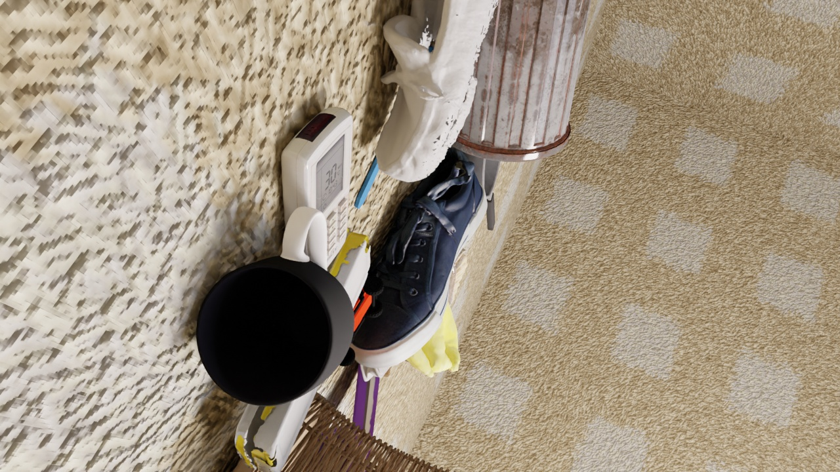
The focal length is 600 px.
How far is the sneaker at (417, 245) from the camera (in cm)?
67.2
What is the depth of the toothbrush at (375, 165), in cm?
55.7
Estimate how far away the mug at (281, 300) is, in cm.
39.2
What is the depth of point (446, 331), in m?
0.876
